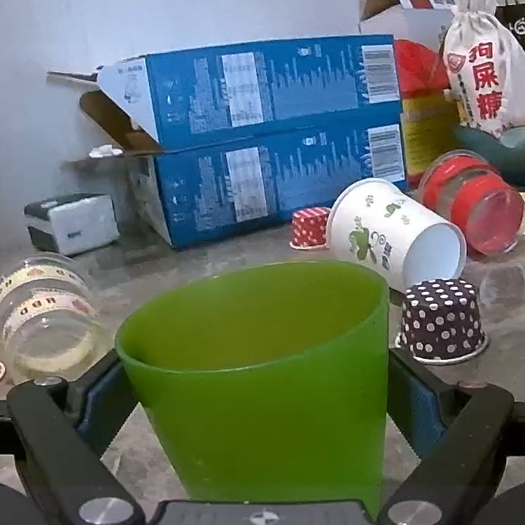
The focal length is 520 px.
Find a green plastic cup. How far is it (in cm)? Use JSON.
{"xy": [257, 374], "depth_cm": 10.8}
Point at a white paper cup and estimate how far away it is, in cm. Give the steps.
Pixel: (377, 229)
Edge pixels: (334, 204), (460, 272)
Size in the image = √((460 − 334)² + (272 − 204)²) = 143 px
Real size ≈ 9.7 cm
Distance from the camera = focal length × real size ÷ size in the image = 520 × 9.7 ÷ 143 = 35.3 cm
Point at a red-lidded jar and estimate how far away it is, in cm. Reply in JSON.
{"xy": [459, 187], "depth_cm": 37.6}
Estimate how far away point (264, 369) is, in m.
0.108
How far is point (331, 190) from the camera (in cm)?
60.5
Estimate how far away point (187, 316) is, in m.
0.159
